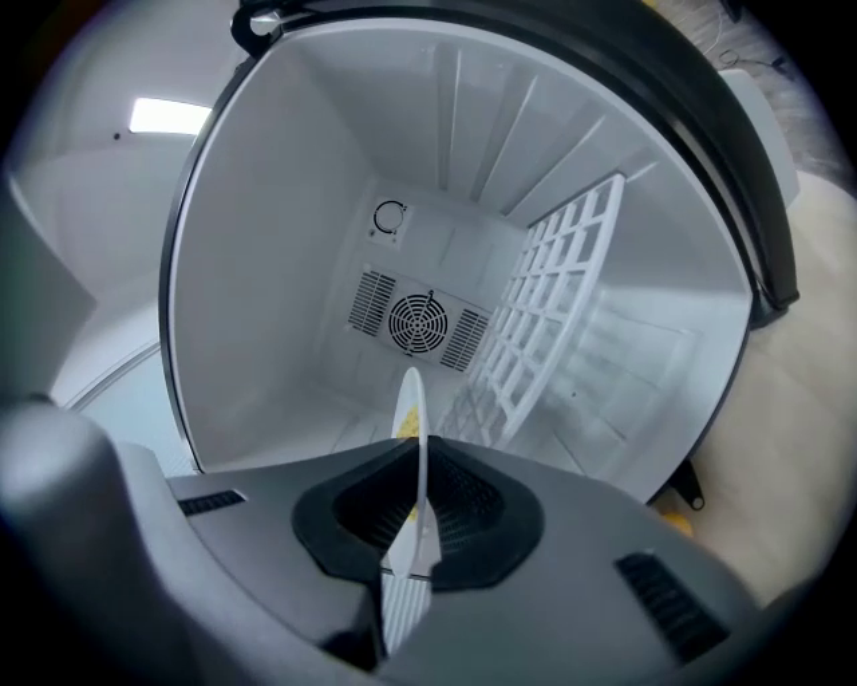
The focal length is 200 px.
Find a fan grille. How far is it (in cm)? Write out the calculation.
Location: (418, 318)
Endpoints: (413, 295), (422, 353)
Size in pixels = sqrt((422 - 413)^2 + (353 - 295)^2) = 59 px
Real size ≈ 8.2 cm
Distance = focal length * real size / size in pixels = 200 * 8.2 / 59 = 27.8 cm
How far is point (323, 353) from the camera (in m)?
0.307
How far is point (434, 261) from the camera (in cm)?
26.2
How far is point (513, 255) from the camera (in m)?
0.250
